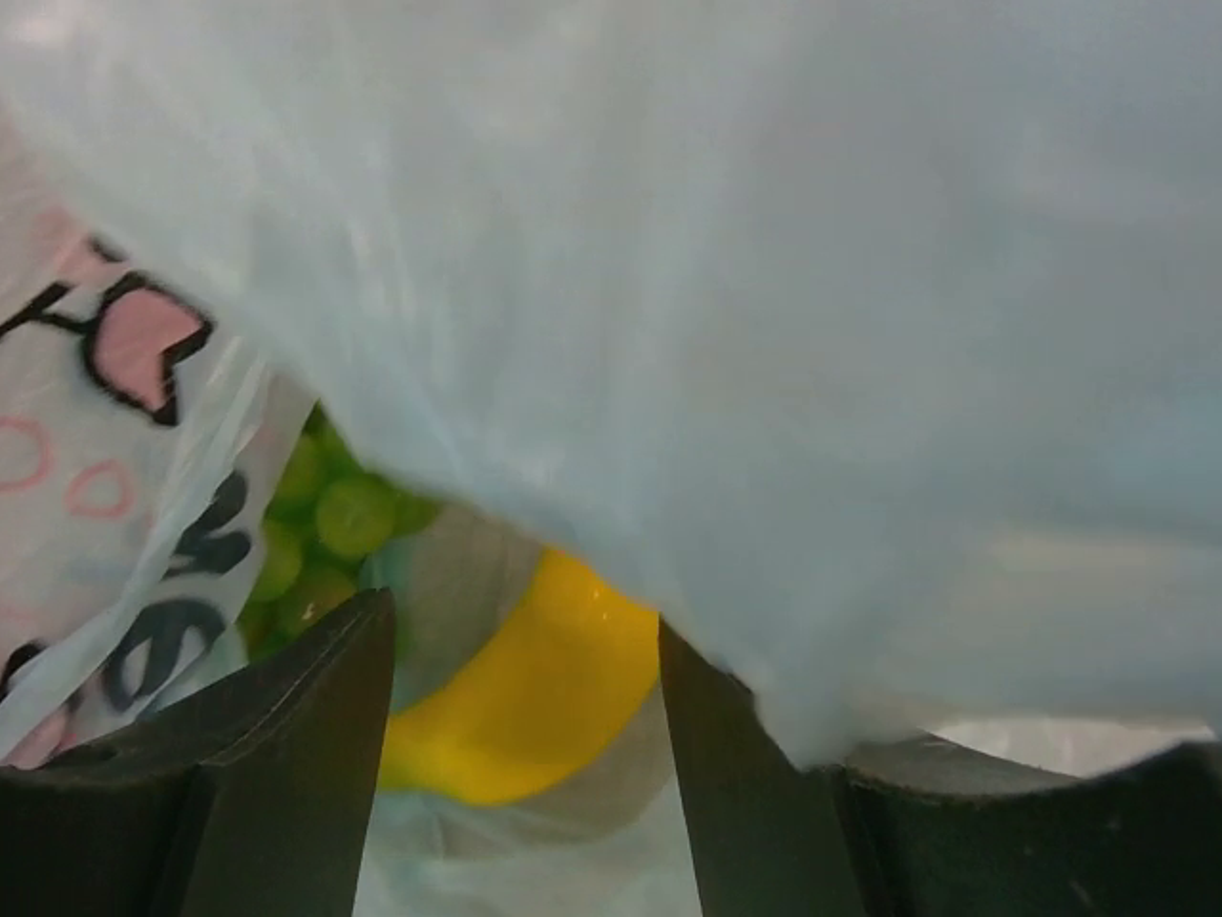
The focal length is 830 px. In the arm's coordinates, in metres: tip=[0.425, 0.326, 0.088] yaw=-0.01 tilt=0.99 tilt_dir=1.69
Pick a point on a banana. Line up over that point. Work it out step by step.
Banana: pixel (550, 688)
Going straight down, the gripper lands at: (557, 614)
Gap right in the picture: about -0.002 m
Gap up in the picture: about -0.016 m
Picture right, in the arm's axes = (cos(yaw), sin(yaw)) = (cos(-0.01), sin(-0.01)) = (1.000, -0.010)
Picture up, in the arm's axes = (-sin(yaw), cos(yaw)) = (0.010, 1.000)
Move = gap right * picture right + gap up * picture up = -0.002 * (1.000, -0.010) + (-0.016) * (0.010, 1.000) = (-0.002, -0.016) m
New position = tip + move = (0.425, 0.326) + (-0.002, -0.016) = (0.423, 0.310) m
Distance to move = sqrt((-0.002)^2 + (-0.016)^2) = 0.016 m
Lined up already (within 0.02 m)? 0.016 < 0.02, so yes
